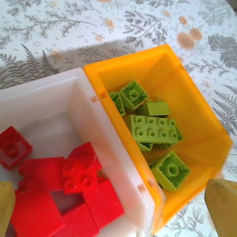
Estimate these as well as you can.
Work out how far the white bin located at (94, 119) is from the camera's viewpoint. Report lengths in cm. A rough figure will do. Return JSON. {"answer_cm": 18}
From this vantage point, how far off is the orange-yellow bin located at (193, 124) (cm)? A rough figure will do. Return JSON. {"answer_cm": 24}
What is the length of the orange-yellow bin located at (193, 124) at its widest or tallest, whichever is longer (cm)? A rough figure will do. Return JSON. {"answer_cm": 18}
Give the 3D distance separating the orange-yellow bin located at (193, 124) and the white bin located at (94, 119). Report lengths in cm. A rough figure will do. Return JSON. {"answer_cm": 13}
